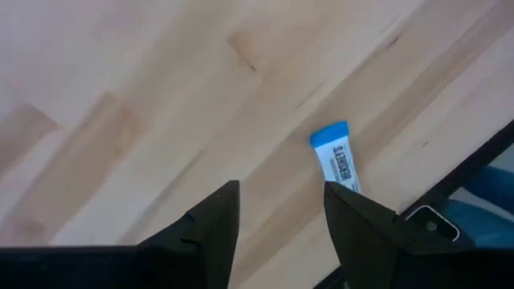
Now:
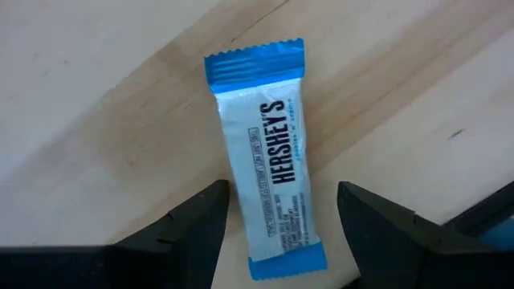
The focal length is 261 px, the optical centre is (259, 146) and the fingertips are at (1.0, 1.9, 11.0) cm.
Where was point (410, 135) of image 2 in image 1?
[402, 148]
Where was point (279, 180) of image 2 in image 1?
[344, 178]
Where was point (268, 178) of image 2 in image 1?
[340, 178]
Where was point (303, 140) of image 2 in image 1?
[352, 159]
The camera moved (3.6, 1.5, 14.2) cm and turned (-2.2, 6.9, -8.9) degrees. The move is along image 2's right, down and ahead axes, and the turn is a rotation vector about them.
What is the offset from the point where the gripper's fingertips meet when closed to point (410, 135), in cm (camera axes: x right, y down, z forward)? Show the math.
Match in image 1: (402, 148)
Lens distortion: small
With the camera's turn undone = (402, 148) rotated by (2.2, -6.9, 8.9) degrees = (362, 157)
Parallax in x = 362 − 410 = -48 px
Pixels from centre = 362 − 259 = 103 px
Depth = (focal length × move right − pixels from centre × move ahead) ÷ parallax = (261 × 3.6 − 103 × 14.2) ÷ (-48) = (939.6 − 1462.6) ÷ (-48) = -523 ÷ (-48) = 10.9 cm
Right of the camera = (x − centre x) × depth ÷ focal length = (410 − 259) × 10.9 ÷ 261 = 6.3 cm
Down from the camera = (y − centre y) × depth ÷ focal length = (135 − 146) × 10.9 ÷ 261 = -0.5 cm
Offset = (right, down, depth) − fingertips = (6.3, -0.5, 10.9) − (1.0, 1.9, 11.0) = (5.3, -2.4, -0.1) cm
Between the fingers? no
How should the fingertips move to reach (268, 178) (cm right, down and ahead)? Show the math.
Match in image 1: (340, 178)
Lens distortion: small
With the camera's turn undone = (340, 178) rotated by (2.2, -6.9, 8.9) degrees = (302, 176)
Parallax in x = 302 − 268 = 34 px
Pixels from centre = 302 − 259 = 43 px
Depth = (focal length × move right − pixels from centre × move ahead) ÷ parallax = (261 × 3.6 − 43 × 14.2) ÷ 34 = (939.6 − 610.6) ÷ 34 = 329 ÷ 34 = 9.7 cm
Right of the camera = (x − centre x) × depth ÷ focal length = (268 − 259) × 9.7 ÷ 261 = 0.3 cm
Down from the camera = (y − centre y) × depth ÷ focal length = (178 − 146) × 9.7 ÷ 261 = 1.2 cm
Offset = (right, down, depth) − fingertips = (0.3, 1.2, 9.7) − (1.0, 1.9, 11.0) = (-0.7, -0.7, -1.3) cm
Between the fingers? maybe
